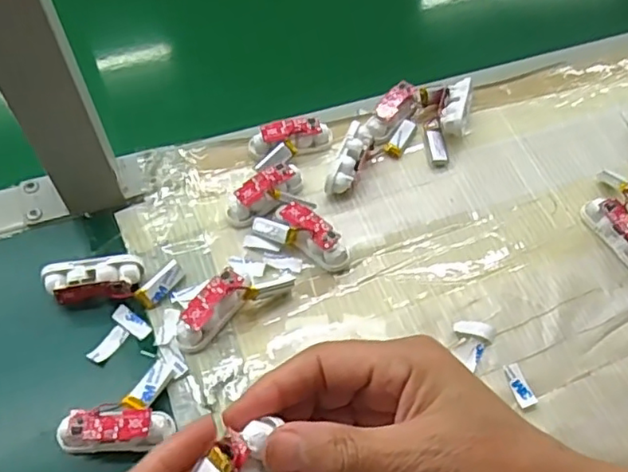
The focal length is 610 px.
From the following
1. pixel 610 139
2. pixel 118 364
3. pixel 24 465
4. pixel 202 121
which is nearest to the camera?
pixel 24 465

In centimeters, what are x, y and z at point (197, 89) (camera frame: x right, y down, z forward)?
(-29.6, -37.1, 153.9)

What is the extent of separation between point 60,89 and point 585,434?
0.357m

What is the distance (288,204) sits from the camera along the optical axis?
41.1cm

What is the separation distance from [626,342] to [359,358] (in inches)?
8.65

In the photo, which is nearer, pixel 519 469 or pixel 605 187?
pixel 519 469

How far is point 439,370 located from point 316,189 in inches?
8.75

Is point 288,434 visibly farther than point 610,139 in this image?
No

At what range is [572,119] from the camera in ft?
1.597

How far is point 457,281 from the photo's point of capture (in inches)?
15.79

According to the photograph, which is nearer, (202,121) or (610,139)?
(610,139)

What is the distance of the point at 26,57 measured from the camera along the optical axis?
32.3 centimetres

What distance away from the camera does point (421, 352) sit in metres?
0.248

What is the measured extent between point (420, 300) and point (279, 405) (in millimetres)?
172

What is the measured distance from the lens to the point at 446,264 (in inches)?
16.09

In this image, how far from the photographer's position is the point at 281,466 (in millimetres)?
225

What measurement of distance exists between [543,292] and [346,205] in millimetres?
145

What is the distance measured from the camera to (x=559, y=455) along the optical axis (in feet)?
0.765

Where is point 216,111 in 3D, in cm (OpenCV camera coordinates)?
(-25.4, -32.5, 157.8)

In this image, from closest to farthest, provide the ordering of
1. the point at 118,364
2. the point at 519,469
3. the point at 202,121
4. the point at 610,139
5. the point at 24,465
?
the point at 519,469
the point at 24,465
the point at 118,364
the point at 610,139
the point at 202,121

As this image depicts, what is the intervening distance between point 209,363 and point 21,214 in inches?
7.02

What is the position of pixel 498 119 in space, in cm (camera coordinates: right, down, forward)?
(14.6, -9.2, 48.0)

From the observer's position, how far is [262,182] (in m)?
0.418
